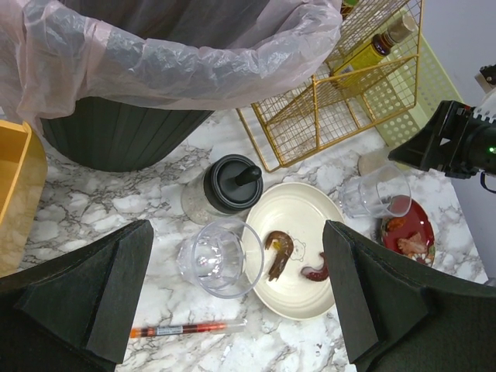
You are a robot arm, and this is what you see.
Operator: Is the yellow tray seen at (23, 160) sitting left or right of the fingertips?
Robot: Left, judging by the image.
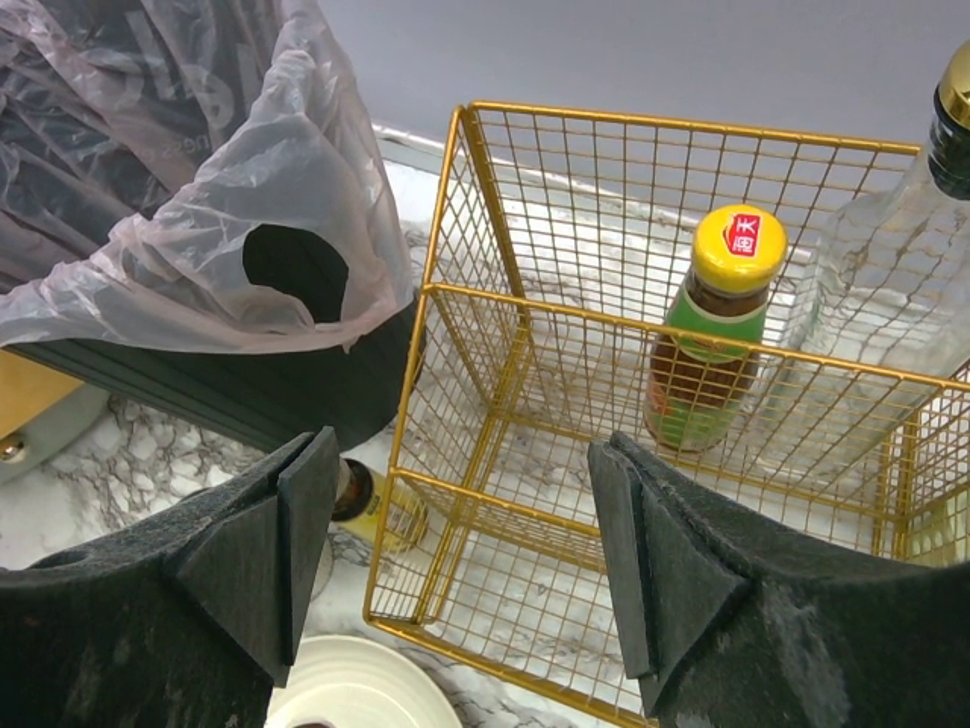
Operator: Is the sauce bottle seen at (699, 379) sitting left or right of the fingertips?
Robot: Right, judging by the image.
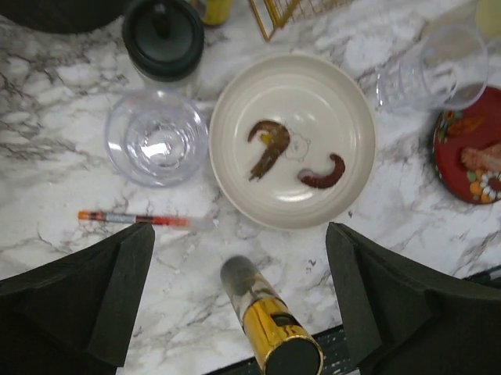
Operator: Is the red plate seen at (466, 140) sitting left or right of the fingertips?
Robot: Right, judging by the image.
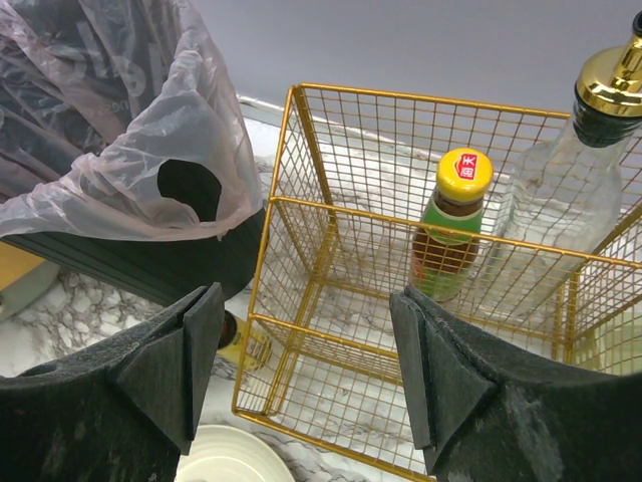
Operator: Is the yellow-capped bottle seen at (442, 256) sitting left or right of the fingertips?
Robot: Right, judging by the image.
